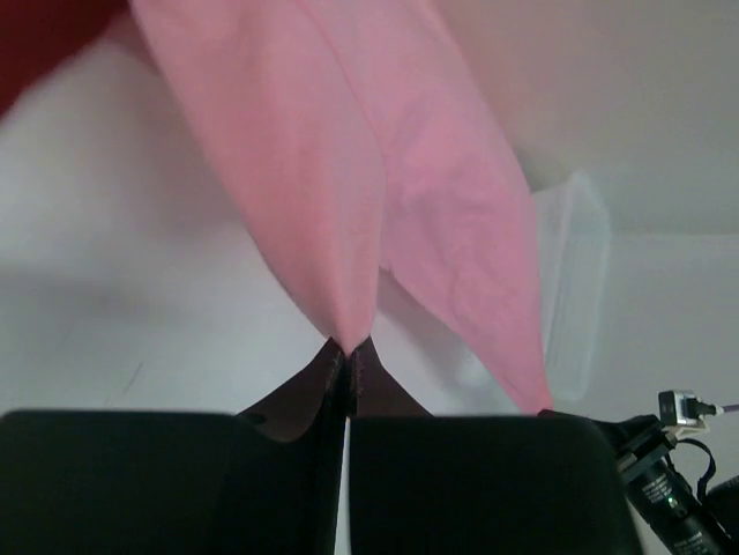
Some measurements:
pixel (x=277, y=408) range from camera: 8.1 cm.
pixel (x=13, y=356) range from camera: 25.8 cm.
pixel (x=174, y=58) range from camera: 20.4 cm.
